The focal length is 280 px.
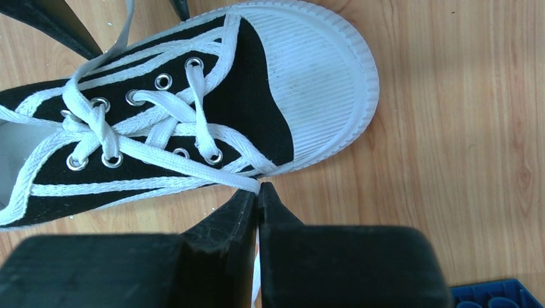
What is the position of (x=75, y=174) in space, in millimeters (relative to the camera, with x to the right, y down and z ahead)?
(-85, 10, 120)

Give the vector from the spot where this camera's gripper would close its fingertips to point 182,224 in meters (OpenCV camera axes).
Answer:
(-0.057, 0.034, 0.048)

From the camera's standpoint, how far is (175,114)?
0.403 ft

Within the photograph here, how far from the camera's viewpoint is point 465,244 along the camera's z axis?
0.163 m

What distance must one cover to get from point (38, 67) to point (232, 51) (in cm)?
16.7

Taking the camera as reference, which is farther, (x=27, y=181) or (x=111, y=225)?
(x=111, y=225)

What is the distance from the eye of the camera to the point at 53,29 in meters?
0.112

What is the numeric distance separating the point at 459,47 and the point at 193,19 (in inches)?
5.51

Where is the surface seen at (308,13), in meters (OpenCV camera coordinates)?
(0.017, -0.062, 0.122)

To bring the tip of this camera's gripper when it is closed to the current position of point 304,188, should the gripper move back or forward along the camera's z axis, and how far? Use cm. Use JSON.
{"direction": "forward", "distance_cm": 2.6}

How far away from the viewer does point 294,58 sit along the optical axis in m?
0.123

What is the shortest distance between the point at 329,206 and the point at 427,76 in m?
0.094

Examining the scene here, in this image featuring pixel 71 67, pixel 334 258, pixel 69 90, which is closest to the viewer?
pixel 334 258

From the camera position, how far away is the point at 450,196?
159 mm

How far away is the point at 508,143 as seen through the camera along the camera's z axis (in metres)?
0.149

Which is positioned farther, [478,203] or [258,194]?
[478,203]

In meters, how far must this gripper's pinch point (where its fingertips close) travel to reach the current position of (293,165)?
0.026

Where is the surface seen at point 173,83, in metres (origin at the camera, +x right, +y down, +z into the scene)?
(-0.044, -0.031, 0.125)

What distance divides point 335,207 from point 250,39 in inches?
4.36

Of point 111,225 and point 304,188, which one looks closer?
point 304,188

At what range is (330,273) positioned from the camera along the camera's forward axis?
0.031 meters

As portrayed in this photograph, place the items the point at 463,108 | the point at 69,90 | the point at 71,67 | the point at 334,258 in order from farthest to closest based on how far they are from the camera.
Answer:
the point at 71,67 > the point at 463,108 > the point at 69,90 > the point at 334,258

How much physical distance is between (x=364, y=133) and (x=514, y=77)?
0.263ft

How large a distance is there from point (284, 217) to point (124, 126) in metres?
0.080

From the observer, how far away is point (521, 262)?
0.159 m

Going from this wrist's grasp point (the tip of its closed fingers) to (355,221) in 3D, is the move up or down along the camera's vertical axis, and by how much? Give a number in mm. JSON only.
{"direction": "down", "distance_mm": 26}

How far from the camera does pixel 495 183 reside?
0.505ft
